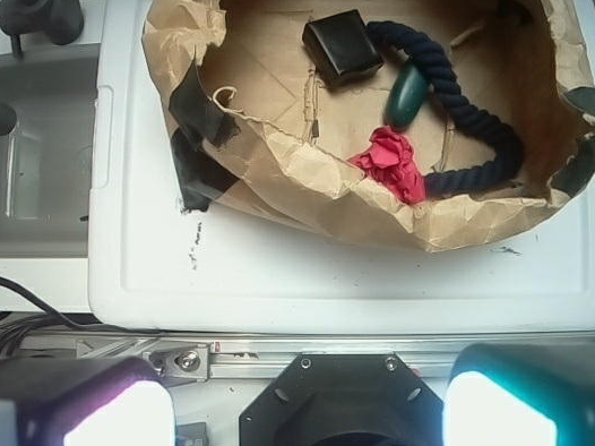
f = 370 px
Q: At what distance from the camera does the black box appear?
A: About 278 millimeters.
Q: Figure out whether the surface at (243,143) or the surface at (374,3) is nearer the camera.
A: The surface at (243,143) is nearer.
